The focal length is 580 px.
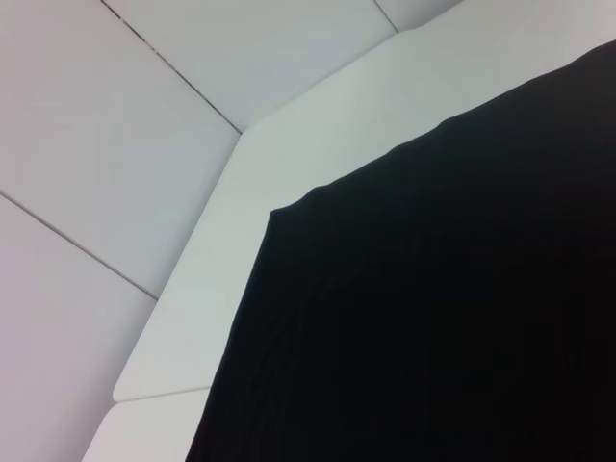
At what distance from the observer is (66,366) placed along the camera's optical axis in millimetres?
853

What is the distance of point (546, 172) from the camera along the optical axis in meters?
0.491

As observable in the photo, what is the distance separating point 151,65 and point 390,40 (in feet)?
1.428

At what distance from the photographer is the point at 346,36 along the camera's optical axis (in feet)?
3.094

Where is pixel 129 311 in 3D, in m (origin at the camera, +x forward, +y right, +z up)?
(0.944, -0.298, -0.128)

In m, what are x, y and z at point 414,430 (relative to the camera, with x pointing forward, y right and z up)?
(0.425, 0.072, -0.144)

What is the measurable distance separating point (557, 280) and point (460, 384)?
10.1cm

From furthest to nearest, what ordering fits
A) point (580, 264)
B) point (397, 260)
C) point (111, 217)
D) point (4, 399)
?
point (111, 217)
point (4, 399)
point (397, 260)
point (580, 264)

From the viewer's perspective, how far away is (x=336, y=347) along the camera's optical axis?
0.548 m

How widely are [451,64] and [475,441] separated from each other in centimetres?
49.3

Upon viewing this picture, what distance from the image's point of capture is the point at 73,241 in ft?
2.952

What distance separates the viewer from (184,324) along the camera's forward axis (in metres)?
0.837

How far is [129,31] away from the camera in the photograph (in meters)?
1.008

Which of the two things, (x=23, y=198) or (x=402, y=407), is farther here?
(x=23, y=198)

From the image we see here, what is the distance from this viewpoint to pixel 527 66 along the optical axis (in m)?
0.610

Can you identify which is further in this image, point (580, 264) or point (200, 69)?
point (200, 69)

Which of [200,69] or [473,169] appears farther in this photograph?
[200,69]

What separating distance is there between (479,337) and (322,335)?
0.596ft

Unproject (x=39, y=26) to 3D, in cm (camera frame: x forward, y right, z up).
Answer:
(90.3, -42.1, 31.6)

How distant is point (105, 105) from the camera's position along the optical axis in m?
0.979

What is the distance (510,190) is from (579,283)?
12.8 centimetres

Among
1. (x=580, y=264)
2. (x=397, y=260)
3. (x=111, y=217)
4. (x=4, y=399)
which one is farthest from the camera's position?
(x=111, y=217)

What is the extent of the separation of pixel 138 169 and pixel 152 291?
211 mm
